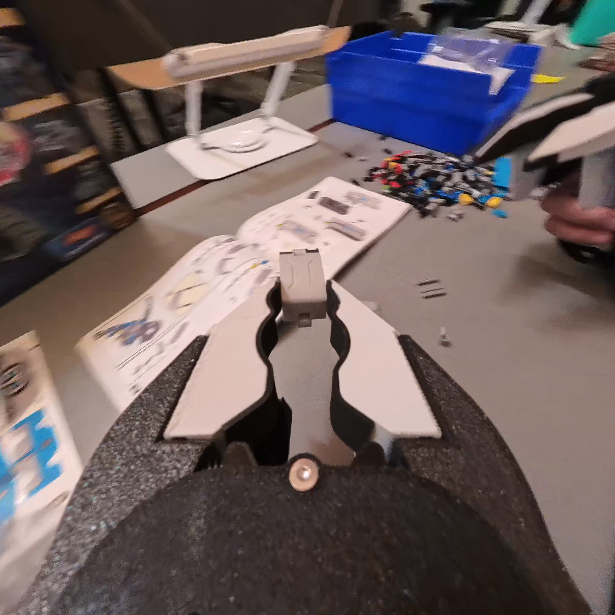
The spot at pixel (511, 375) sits 7.9 in from the camera.
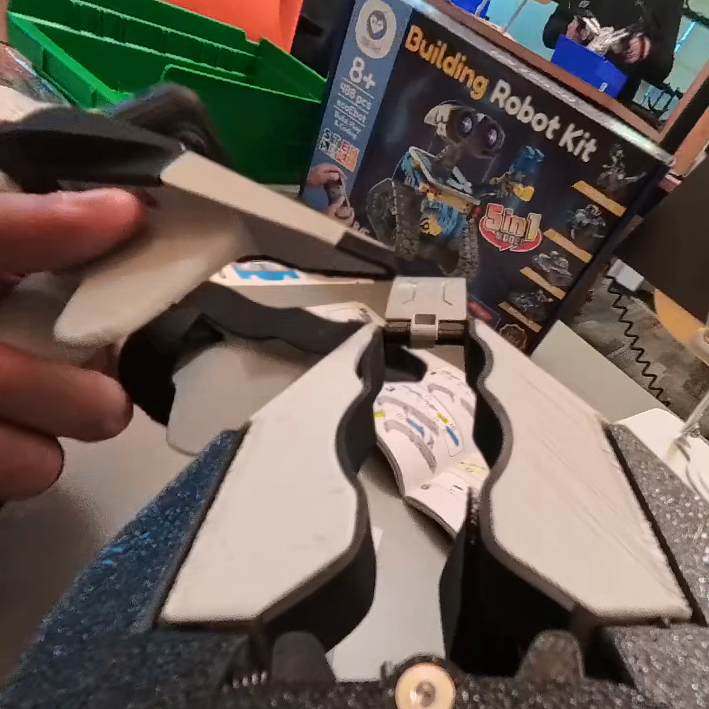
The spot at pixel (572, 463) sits 3.1 in from the camera.
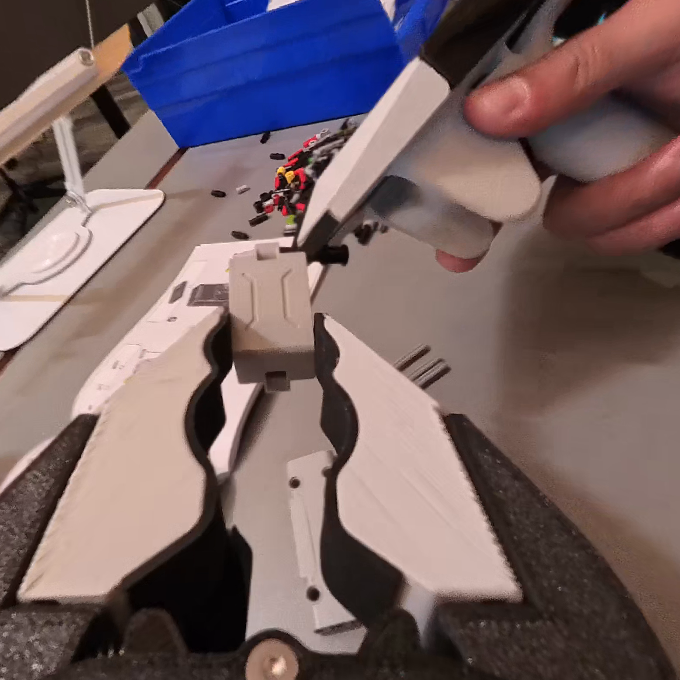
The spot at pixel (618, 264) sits 10.0 in from the camera.
